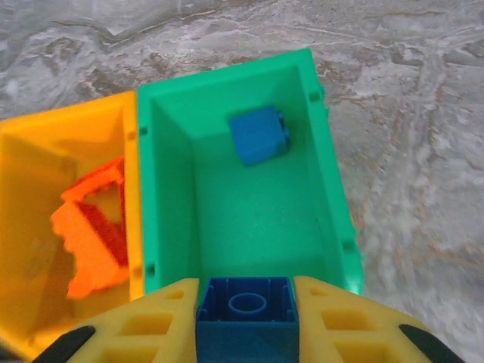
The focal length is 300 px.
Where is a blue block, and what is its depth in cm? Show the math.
Position in the image: (259, 131)
Opposite edges: (252, 111), (268, 158)
Size in the image = √((268 − 252)² + (158 − 111)²) = 50 px
Real size ≈ 4.0 cm
Depth = focal length × real size / size in the image = 300 × 4.0 / 50 = 24.0 cm
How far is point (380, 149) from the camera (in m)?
0.239
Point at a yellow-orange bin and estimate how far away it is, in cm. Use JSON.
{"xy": [51, 147], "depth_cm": 25.1}
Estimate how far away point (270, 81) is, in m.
0.199
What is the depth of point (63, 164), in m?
0.271
